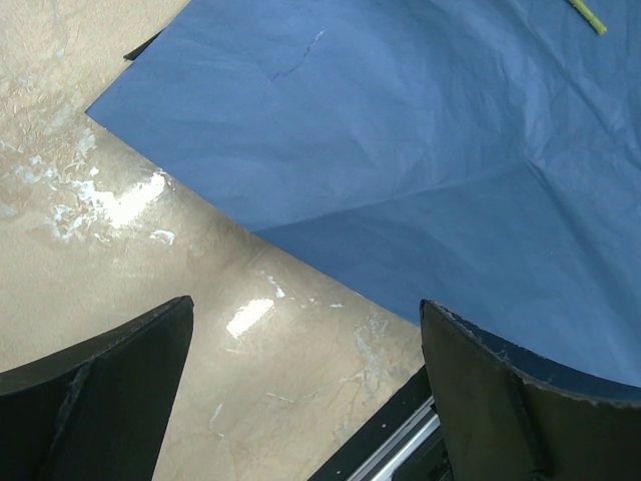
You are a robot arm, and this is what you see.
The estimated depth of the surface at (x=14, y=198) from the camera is 0.231 metres.
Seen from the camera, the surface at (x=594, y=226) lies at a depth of 0.339 metres.
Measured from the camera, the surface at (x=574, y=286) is 0.282 metres away.
